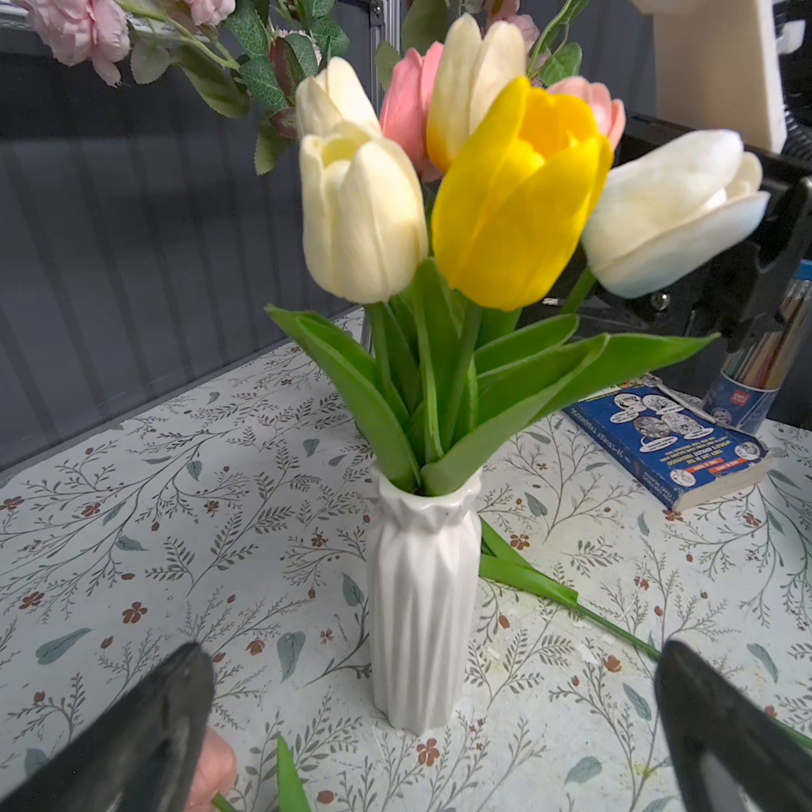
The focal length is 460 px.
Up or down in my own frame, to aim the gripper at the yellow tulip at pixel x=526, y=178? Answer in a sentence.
For pointing at the yellow tulip at pixel x=526, y=178, the required vertical shift in the end effector's frame is up.
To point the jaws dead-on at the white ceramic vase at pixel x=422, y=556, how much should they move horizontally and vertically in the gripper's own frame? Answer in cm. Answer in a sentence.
The alignment correction needed for the white ceramic vase at pixel x=422, y=556 in the gripper's own frame is 0.3cm to the left and 6.2cm down.
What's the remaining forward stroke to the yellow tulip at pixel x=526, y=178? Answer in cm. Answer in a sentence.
Moving straight along its axis, the tool tip reaches the level of the yellow tulip at pixel x=526, y=178 after 3.5cm.
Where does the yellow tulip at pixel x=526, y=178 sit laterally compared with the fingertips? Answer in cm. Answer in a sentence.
The left/right gap between the gripper fingers and the yellow tulip at pixel x=526, y=178 measures 1.9cm to the right.
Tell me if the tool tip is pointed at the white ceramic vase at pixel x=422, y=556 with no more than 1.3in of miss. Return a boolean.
false
